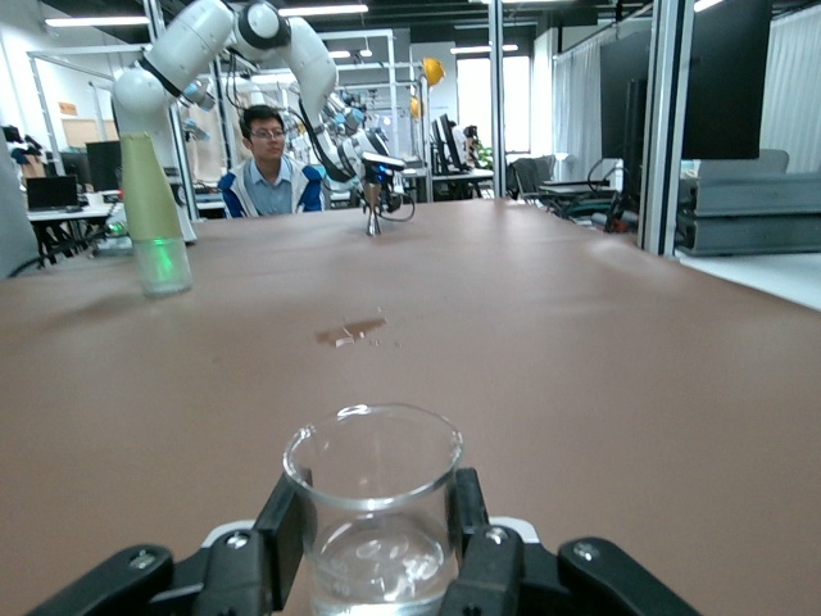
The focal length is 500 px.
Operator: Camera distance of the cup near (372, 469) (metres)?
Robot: 0.164 m.
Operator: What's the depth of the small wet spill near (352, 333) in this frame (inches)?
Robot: 21.1 in.
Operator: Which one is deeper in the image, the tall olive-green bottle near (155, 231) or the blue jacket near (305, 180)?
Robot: The blue jacket.
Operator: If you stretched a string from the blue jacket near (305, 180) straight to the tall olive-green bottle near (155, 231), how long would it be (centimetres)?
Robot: 166.2 cm.
